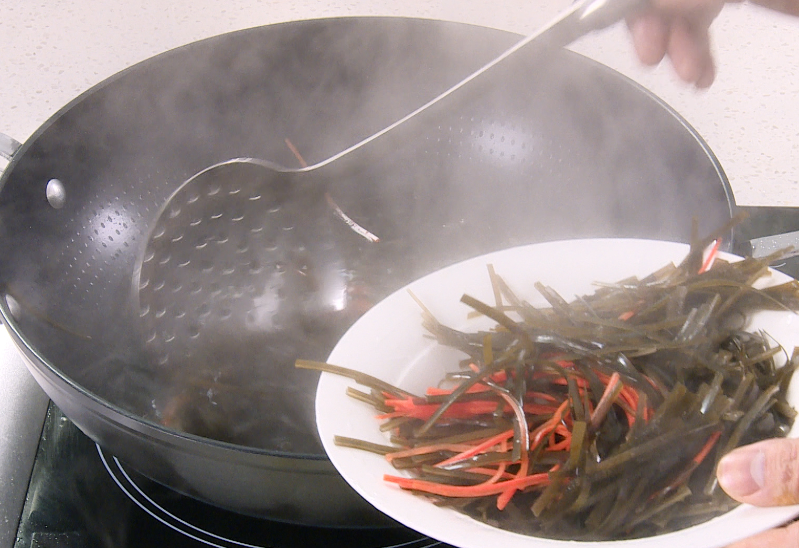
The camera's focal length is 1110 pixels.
1. The shredded carrot at pixel column 469, row 488: how wide?
4 millimeters
